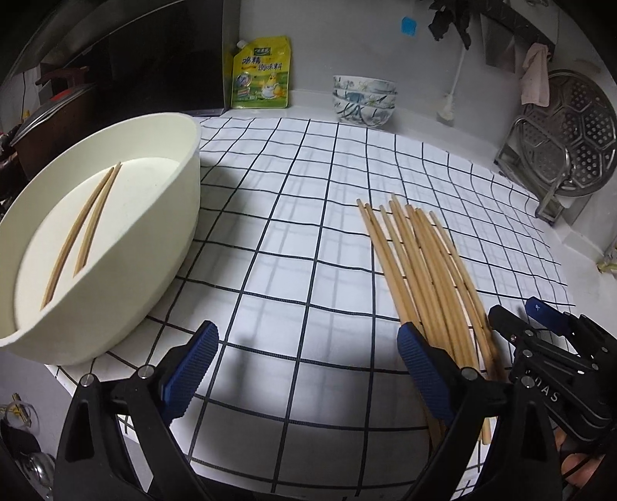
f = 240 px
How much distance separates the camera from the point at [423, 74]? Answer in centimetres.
About 34.4cm
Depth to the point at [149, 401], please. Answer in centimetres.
About 5.0cm
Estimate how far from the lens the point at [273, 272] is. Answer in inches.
About 6.8in
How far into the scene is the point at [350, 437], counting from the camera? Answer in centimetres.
About 10.6cm
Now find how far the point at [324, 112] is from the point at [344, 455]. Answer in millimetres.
About 539mm
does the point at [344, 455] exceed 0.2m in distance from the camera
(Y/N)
N
